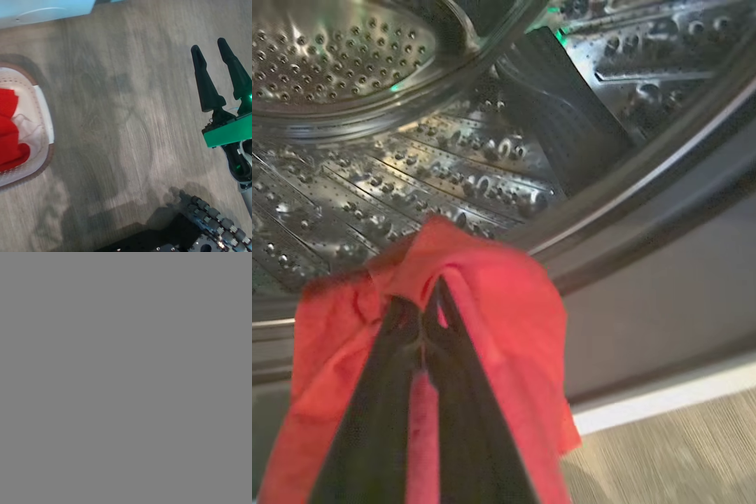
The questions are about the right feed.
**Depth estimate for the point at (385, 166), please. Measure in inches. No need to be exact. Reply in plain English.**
Around 14 in.

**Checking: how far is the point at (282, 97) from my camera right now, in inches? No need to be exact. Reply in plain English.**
The point at (282, 97) sits about 13 in away.

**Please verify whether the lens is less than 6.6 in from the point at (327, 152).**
No

